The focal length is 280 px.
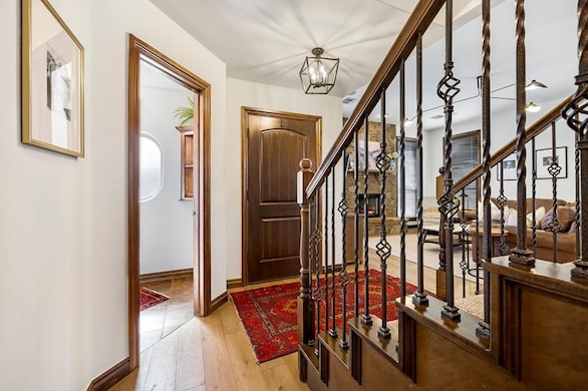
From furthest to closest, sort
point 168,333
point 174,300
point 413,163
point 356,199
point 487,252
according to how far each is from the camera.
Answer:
1. point 413,163
2. point 174,300
3. point 168,333
4. point 356,199
5. point 487,252

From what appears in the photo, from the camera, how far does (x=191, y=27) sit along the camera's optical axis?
82.8 inches

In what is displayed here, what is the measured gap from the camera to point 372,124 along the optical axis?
677 centimetres

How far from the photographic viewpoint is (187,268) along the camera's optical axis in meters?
3.46

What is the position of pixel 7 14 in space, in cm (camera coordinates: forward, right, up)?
(90, -94, 59)

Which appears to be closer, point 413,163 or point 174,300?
point 174,300

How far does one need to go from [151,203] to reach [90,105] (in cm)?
205

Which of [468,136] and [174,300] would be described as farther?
[468,136]

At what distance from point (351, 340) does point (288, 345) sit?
967 mm

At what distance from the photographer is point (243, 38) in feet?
7.38

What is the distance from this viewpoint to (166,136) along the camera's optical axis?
338 centimetres

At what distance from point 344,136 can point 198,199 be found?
5.16 ft

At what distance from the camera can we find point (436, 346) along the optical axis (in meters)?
0.78

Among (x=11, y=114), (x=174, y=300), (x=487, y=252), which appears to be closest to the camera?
(x=487, y=252)

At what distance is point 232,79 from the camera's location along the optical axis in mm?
3008

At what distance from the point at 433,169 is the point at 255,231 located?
612 centimetres

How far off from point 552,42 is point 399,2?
231cm

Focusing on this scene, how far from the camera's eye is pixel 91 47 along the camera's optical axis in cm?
145

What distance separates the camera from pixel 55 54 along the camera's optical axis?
1.15 metres

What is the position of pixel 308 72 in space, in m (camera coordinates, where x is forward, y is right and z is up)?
(2.60, 0.14, 1.16)

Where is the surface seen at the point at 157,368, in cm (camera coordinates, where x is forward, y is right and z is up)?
(171, -83, -104)

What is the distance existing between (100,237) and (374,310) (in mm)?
2084

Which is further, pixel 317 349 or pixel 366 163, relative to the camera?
pixel 317 349
